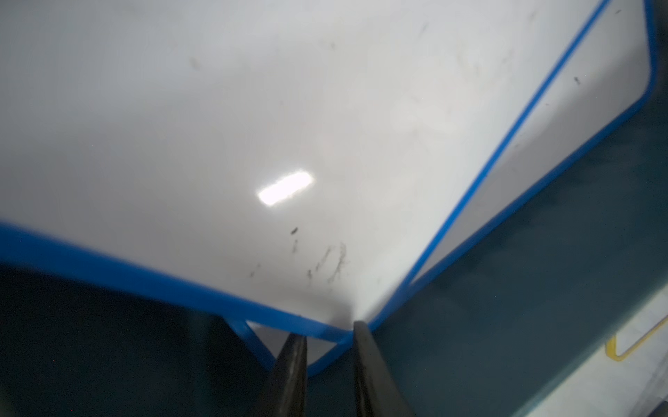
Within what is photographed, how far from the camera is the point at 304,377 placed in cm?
8.5

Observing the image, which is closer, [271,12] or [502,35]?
[271,12]

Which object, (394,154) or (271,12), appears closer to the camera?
(271,12)

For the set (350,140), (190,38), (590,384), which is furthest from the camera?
(590,384)

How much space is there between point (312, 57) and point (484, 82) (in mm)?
67

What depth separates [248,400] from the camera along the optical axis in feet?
0.37

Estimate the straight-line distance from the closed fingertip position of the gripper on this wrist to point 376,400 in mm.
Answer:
38

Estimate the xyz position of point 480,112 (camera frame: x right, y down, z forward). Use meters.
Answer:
(0.059, -0.033, 0.091)

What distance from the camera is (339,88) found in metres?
0.07

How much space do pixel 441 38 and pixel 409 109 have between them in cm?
2.3

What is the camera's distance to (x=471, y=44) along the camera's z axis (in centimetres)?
8.1

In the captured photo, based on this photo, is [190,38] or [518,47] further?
[518,47]

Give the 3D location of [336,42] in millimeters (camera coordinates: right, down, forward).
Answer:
(1, -42, 65)

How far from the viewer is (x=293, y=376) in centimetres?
6.8

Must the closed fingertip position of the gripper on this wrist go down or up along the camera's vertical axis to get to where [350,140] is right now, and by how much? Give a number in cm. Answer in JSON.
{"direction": "up", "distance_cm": 6.9}

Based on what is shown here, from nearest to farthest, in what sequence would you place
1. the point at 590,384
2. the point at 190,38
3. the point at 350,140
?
the point at 190,38 → the point at 350,140 → the point at 590,384

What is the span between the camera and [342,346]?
126mm

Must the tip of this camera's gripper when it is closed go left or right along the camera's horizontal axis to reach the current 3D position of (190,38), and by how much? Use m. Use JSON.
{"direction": "left", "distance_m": 0.033}

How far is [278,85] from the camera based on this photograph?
0.06 meters

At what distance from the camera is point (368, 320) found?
129mm

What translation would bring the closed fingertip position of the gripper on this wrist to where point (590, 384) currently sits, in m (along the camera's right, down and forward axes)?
(0.291, 0.140, 0.166)

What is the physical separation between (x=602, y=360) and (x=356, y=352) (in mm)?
359

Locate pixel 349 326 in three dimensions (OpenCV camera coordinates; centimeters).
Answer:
(1.0, 6.3, 12.7)

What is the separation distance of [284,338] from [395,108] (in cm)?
11.1

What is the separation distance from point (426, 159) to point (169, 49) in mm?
83

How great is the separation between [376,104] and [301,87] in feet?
0.08

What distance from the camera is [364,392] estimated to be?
0.07 m
